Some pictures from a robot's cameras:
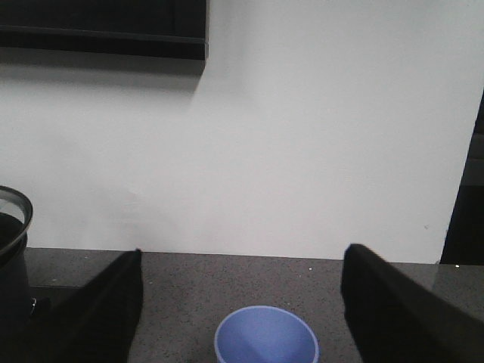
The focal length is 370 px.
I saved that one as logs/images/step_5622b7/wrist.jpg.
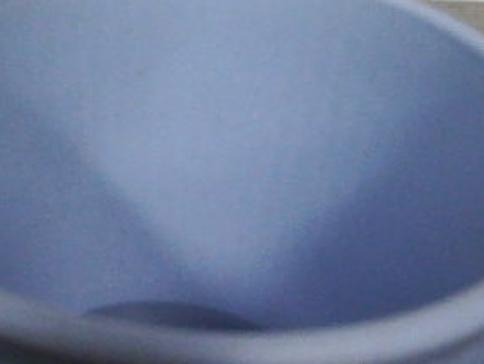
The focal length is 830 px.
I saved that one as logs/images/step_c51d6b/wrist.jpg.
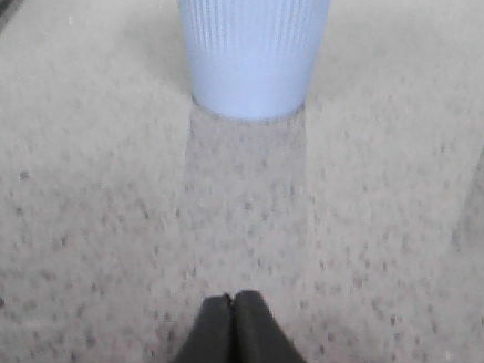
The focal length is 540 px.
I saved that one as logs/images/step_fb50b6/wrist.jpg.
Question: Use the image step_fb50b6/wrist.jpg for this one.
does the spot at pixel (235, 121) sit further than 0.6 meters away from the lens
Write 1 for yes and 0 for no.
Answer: 0

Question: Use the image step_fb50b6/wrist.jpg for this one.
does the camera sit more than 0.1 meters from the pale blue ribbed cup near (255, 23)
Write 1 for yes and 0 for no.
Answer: 1

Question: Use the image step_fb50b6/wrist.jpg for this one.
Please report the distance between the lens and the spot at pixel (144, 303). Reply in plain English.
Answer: About 0.163 meters from the camera.

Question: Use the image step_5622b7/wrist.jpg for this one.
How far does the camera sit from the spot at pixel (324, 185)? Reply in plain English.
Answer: Approximately 0.553 meters.

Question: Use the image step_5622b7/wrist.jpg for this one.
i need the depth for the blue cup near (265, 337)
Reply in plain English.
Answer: 0.334 meters, roughly.

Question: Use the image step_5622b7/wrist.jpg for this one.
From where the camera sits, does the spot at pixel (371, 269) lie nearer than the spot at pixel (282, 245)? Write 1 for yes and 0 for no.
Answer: 1

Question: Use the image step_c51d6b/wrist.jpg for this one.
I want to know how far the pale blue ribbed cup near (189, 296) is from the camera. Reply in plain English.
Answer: I'd estimate 0.140 meters.

